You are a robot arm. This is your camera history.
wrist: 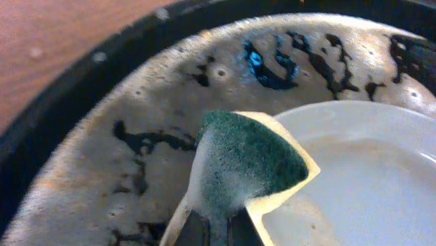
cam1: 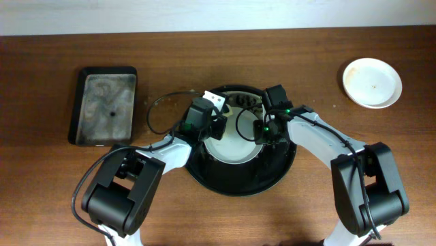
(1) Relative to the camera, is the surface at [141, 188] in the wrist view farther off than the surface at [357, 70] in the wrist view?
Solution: No.
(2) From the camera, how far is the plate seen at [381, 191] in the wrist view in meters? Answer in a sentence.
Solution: The photo places the plate seen at [381, 191] in the wrist view at a depth of 0.125 m.
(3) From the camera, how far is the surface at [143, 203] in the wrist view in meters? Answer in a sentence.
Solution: The surface at [143, 203] in the wrist view has a depth from the camera of 0.117 m.
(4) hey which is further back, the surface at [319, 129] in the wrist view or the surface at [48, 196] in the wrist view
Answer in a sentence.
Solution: Of the pair the surface at [319, 129] in the wrist view and the surface at [48, 196] in the wrist view, the one farther out is the surface at [319, 129] in the wrist view.
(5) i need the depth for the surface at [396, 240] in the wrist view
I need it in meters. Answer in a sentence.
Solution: The z-distance from the camera to the surface at [396, 240] in the wrist view is 0.116 m.
